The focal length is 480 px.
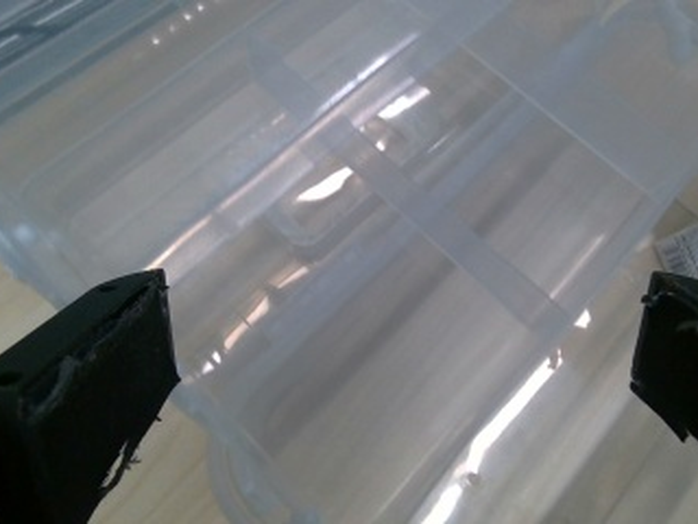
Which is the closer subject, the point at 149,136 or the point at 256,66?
the point at 149,136

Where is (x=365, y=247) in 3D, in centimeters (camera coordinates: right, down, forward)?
(1.0, -0.9, 29.7)

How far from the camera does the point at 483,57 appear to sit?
0.350 meters

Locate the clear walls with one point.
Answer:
[356,219]

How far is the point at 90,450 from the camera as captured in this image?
0.068 meters

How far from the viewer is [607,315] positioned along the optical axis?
292 mm

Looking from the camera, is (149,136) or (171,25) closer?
(149,136)

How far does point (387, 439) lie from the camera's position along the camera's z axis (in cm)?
26.3

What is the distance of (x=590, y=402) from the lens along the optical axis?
0.901ft

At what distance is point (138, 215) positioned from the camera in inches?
11.59

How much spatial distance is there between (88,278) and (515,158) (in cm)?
28.4

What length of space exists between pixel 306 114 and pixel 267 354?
0.535ft

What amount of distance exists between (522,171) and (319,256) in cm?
15.2

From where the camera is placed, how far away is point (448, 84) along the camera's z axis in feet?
1.117

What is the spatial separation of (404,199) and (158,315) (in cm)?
24.1

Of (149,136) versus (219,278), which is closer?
(219,278)

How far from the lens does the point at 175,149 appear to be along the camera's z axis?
310 mm

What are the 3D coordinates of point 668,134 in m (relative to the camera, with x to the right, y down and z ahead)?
(0.234, -0.094, 0.339)
